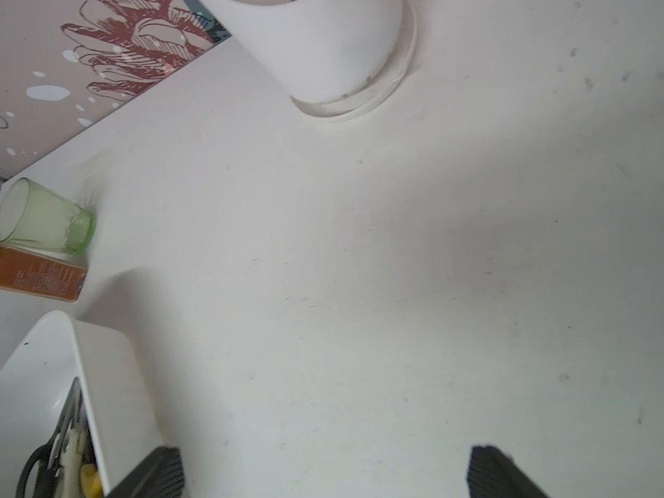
**From the camera's view, which way, left or right, would the scissors need to slide to meet the gripper?
(1) left (2) right**
2

**If the image were rotated a full 360 degrees, which side would the spice jar be on, right or left?
(1) left (2) right**
1

